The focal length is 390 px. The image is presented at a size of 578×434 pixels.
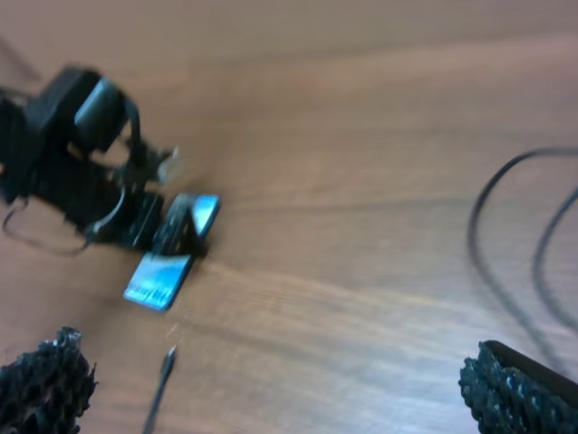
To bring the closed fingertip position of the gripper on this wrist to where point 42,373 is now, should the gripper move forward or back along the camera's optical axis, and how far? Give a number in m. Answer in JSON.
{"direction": "back", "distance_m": 0.021}

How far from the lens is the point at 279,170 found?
1.708 ft

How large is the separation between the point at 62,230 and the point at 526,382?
671 mm

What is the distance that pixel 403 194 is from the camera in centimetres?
44.0

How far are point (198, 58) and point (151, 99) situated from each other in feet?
0.379

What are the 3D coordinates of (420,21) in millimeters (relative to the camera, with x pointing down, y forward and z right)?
(-267, 528, 179)

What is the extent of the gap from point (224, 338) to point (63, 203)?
21.1 cm

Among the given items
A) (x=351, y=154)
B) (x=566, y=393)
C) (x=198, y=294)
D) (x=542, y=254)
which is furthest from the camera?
(x=351, y=154)

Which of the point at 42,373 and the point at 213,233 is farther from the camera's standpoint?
the point at 213,233

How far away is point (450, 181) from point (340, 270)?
0.157 metres

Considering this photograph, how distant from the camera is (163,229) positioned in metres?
0.428

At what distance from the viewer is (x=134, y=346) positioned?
17.95 inches

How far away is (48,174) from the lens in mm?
335

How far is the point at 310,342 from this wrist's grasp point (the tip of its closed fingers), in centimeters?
30.9

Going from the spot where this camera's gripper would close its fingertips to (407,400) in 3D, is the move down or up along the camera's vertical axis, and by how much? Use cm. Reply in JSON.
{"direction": "down", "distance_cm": 12.4}

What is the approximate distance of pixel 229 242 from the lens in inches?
19.18

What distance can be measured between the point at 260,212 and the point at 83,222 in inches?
7.91

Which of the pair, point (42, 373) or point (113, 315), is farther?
point (113, 315)

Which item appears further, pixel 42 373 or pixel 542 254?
pixel 542 254

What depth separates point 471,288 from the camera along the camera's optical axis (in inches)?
14.40

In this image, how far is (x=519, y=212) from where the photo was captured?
387mm

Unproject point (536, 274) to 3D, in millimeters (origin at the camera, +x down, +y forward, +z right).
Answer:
(52, 353, 224)

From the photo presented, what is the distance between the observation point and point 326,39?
59.6 centimetres

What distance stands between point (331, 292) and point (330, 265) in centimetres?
3.0

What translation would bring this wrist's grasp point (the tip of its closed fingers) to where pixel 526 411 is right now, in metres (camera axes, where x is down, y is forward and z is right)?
(0.004, -0.018, 0.048)

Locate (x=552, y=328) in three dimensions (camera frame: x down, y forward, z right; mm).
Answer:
(94, 328, 222)

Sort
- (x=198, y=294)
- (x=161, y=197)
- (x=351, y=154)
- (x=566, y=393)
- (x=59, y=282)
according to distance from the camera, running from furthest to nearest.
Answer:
(x=59, y=282), (x=351, y=154), (x=198, y=294), (x=161, y=197), (x=566, y=393)
